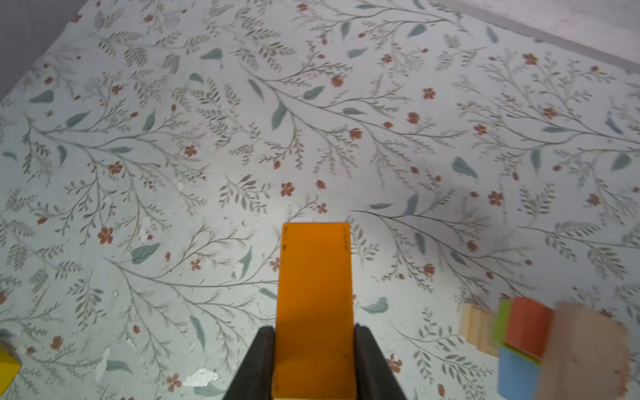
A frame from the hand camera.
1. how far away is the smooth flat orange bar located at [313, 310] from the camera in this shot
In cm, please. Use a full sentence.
The smooth flat orange bar located at [313, 310] has a depth from the camera of 9.1 centimetres.
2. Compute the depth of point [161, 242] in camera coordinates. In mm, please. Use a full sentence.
From the viewpoint of this photo, point [161, 242] is 274 millimetres away.
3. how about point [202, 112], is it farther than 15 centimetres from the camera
yes
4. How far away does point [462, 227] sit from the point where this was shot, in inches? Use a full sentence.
The camera is separated from point [462, 227] by 11.0 inches.
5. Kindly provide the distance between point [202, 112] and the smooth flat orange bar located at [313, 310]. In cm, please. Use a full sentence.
Going straight from point [202, 112] to the smooth flat orange bar located at [313, 310] covers 30.3 centimetres.
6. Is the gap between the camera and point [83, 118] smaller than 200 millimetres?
no
